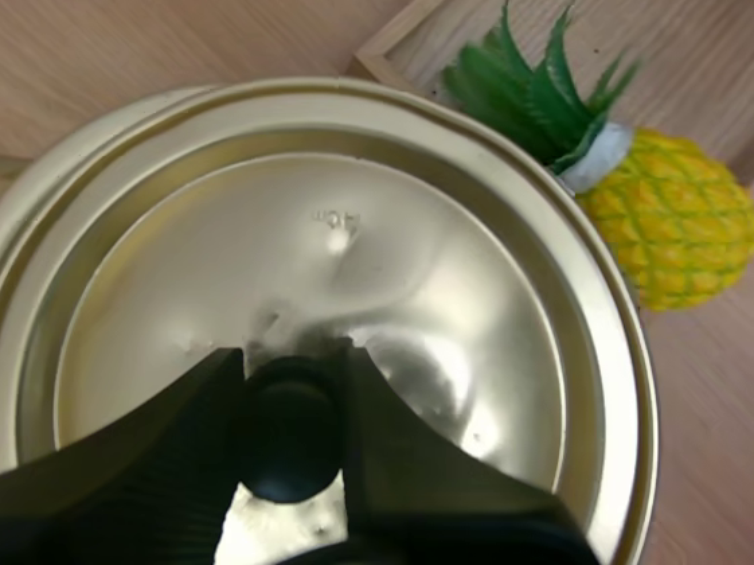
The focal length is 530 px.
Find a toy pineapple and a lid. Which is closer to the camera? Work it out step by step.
Toy pineapple: at (680, 228), depth: about 17.0 cm
Lid: at (262, 218), depth: about 14.2 cm
Compare the depths: 14.2 < 17.0
Answer: lid
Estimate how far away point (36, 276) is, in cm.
13.3
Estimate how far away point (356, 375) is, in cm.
11.4
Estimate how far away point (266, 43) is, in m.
0.220
